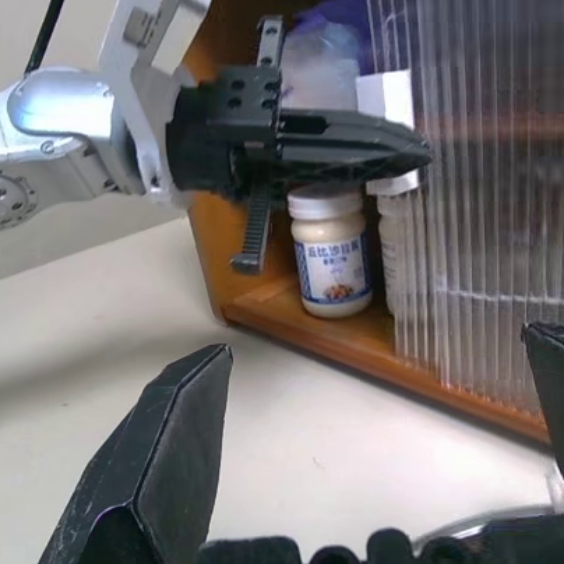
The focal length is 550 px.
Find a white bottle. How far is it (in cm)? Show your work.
Position in the image: (325, 211)
Endpoints: (296, 255), (364, 245)
Span in the image = sqrt((364 - 296)^2 + (255 - 245)^2) = 69 px
True span: about 4.9 cm
Depth = focal length * true span / span in the image = 550 * 4.9 / 69 = 39.1 cm
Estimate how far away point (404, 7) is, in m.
0.257
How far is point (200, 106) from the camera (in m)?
0.234
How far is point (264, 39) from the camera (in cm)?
29.3
